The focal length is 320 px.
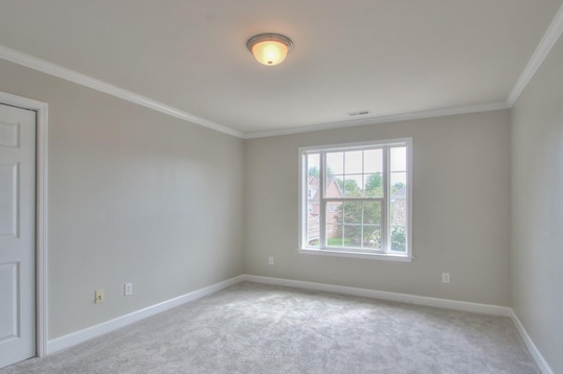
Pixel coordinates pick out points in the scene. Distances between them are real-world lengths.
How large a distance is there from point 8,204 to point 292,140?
3.45 m

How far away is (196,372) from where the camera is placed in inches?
96.0

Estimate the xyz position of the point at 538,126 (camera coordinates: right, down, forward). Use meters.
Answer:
(2.06, -0.48, 2.58)

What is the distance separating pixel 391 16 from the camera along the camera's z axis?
1.99m

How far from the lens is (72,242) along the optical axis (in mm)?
2932

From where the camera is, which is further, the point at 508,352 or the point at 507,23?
the point at 508,352

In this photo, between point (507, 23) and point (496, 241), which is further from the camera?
point (496, 241)

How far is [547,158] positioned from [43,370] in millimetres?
4098

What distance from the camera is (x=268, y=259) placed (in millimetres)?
5115

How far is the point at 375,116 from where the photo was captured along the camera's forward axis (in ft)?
14.0

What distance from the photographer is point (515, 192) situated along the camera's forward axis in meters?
3.39

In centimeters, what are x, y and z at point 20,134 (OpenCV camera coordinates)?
(-210, -42, 265)

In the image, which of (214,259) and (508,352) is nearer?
(508,352)

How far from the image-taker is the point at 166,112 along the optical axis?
394cm

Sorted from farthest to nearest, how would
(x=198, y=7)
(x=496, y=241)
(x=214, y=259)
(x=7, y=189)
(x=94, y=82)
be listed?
1. (x=214, y=259)
2. (x=496, y=241)
3. (x=94, y=82)
4. (x=7, y=189)
5. (x=198, y=7)

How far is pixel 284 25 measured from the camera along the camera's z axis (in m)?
2.10

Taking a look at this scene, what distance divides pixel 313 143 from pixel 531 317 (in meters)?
3.21

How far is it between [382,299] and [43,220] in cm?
383

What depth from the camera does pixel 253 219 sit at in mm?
5256

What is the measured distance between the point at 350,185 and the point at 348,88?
174 centimetres

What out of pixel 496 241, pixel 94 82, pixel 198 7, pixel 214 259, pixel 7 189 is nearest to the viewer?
pixel 198 7

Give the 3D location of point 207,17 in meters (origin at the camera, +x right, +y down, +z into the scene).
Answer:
(-0.45, -1.04, 2.02)

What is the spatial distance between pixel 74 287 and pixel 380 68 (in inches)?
131
